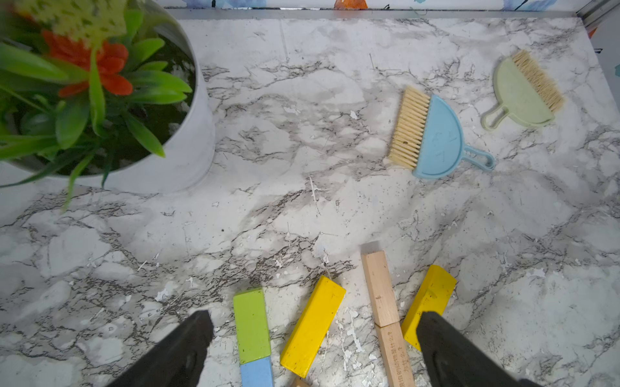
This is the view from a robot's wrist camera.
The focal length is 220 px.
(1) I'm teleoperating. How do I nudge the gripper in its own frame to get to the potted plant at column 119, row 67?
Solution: 9.0 centimeters to the left; 9.3 centimeters up; 5.3 centimeters forward.
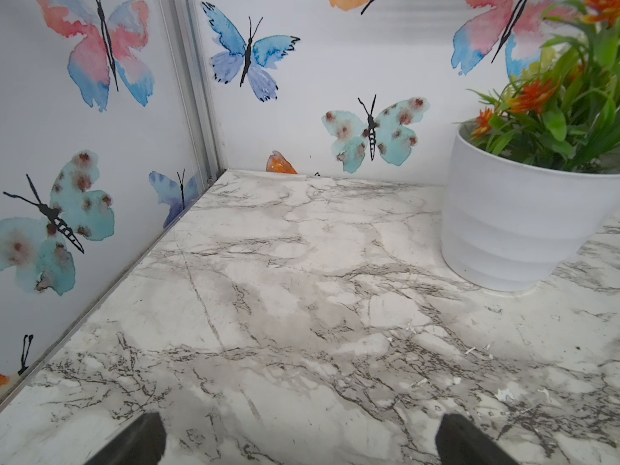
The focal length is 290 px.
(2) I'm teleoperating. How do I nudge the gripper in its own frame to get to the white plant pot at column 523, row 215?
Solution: 16.4 centimeters to the right; 2.2 centimeters up; 13.9 centimeters forward.
